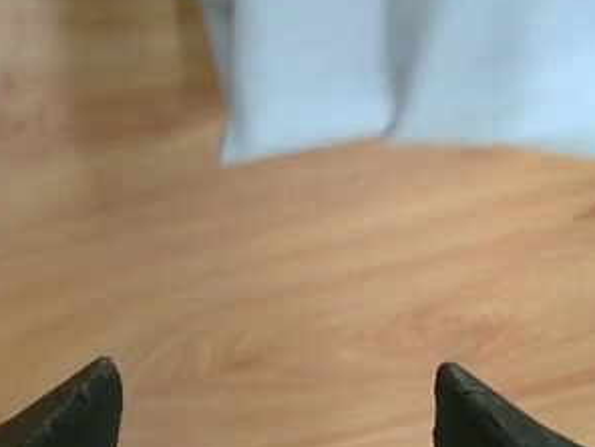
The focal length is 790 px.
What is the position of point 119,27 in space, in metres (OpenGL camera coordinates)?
(-0.047, 0.051, -0.209)

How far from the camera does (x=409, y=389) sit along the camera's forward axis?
0.29 meters

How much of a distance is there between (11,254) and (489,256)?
0.15m

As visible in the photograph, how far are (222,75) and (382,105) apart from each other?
0.05 metres

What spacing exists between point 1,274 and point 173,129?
6.9cm

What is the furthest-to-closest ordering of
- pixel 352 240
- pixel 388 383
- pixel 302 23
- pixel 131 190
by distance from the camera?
1. pixel 388 383
2. pixel 352 240
3. pixel 131 190
4. pixel 302 23

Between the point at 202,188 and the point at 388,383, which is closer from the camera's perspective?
the point at 202,188

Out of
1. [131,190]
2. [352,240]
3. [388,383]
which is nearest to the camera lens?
[131,190]

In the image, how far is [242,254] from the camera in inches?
9.74

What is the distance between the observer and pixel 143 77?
216mm

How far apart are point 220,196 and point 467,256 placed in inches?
3.45

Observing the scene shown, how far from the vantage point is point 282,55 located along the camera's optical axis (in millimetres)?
184

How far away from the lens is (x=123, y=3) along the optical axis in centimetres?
20.6

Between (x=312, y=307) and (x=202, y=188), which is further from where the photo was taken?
(x=312, y=307)

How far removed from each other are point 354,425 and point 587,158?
125 mm

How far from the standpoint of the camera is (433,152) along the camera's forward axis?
0.804 feet

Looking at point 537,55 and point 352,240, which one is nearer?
point 537,55

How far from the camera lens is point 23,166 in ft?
0.72

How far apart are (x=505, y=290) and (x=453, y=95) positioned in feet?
0.35

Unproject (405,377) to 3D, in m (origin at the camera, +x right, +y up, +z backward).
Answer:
(0.039, -0.056, -0.285)

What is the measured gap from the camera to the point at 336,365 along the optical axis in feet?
0.90

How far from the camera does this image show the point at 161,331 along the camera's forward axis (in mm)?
254

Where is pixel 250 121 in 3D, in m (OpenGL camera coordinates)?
(-0.012, 0.025, -0.193)
